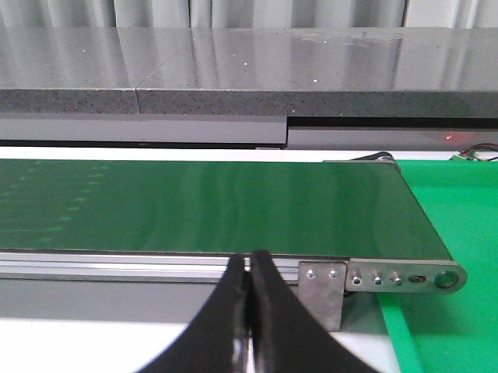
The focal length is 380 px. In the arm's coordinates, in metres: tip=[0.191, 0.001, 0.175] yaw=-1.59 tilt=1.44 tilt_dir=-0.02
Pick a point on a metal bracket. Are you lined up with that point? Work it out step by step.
Metal bracket: pixel (320, 291)
Where the gripper would land if lowered vertically: below the image
Offset right in the image: about 0.045 m
Offset up in the image: about 0.123 m
Image right, in the arm's axes = (cos(yaw), sin(yaw)) = (cos(-1.59), sin(-1.59)) = (-0.019, -1.000)
Image up, in the arm's axes = (-sin(yaw), cos(yaw)) = (1.000, -0.019)
Move = offset right * image right + offset up * image up = 0.045 * (-0.019, -1.000) + 0.123 * (1.000, -0.019) = (0.122, -0.047) m
New position = tip + move = (0.191, 0.001) + (0.122, -0.047) = (0.313, -0.046) m
Length of the move = sqrt(0.122^2 + (-0.047)^2) = 0.131 m
Lined up (within 0.02 m)? 0.131 >= 0.02, so no
